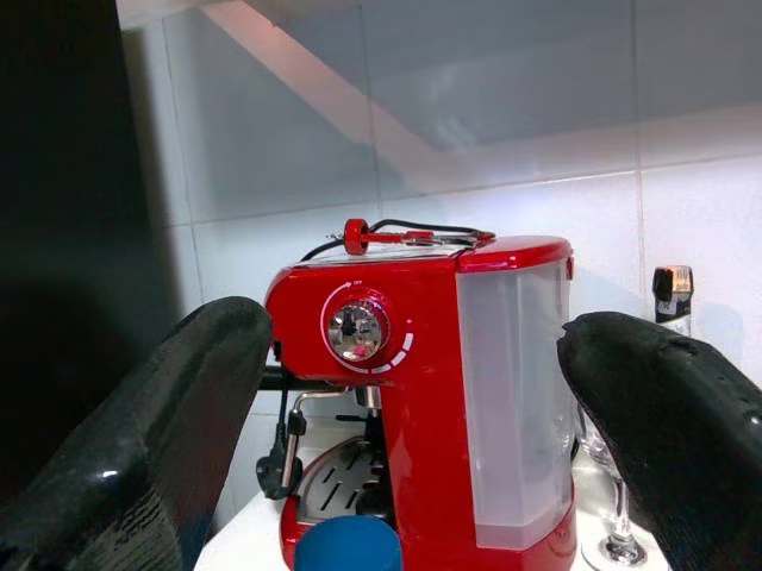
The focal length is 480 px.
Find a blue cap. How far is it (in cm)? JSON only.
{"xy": [350, 541], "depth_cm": 12.5}
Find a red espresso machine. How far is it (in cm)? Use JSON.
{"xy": [437, 326], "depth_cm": 33.7}
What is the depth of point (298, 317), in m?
0.38
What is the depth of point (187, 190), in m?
0.66
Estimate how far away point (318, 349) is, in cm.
37.3
